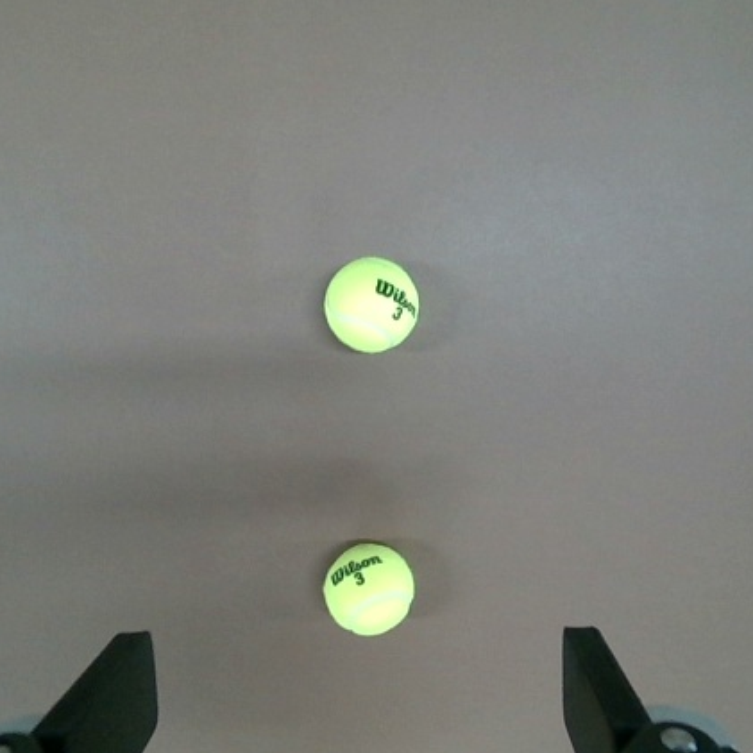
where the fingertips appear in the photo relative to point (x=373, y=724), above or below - above
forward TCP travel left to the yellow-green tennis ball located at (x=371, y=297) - 322 mm
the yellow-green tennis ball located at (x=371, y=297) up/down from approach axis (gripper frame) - 86 mm up
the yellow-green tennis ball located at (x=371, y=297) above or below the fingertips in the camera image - above
